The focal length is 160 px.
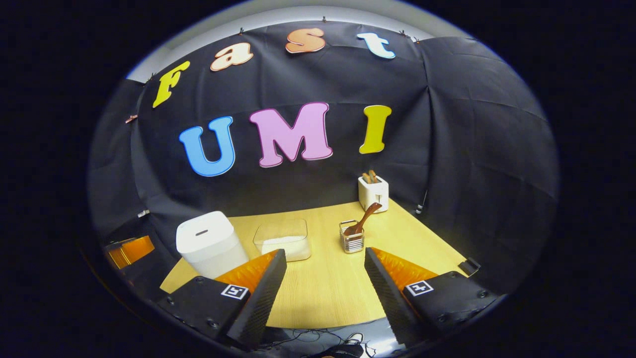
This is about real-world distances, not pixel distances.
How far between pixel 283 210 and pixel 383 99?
0.894m

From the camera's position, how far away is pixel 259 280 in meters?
0.085

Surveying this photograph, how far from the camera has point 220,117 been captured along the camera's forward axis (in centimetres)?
56.8

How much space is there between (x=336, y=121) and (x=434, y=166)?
631 mm

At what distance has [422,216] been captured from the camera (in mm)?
869

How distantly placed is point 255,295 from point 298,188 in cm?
77.2

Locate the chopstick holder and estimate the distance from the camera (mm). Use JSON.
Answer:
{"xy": [352, 238], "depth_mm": 502}

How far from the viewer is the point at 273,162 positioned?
2.388 feet

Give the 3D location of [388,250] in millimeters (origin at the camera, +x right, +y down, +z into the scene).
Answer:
(251, 271, 493)

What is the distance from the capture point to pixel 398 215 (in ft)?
2.327

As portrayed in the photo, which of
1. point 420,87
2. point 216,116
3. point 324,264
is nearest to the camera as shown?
point 324,264

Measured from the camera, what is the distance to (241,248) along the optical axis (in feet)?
1.453

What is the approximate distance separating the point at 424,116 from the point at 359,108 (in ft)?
1.393

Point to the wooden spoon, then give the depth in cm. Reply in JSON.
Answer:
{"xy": [364, 218], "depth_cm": 51.2}

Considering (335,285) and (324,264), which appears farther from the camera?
(324,264)

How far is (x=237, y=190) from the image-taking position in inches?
30.30

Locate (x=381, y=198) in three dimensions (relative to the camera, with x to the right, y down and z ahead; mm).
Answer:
(307, 82, 745)

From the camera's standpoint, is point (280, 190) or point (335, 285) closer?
point (335, 285)

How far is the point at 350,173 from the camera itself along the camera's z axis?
0.849 meters
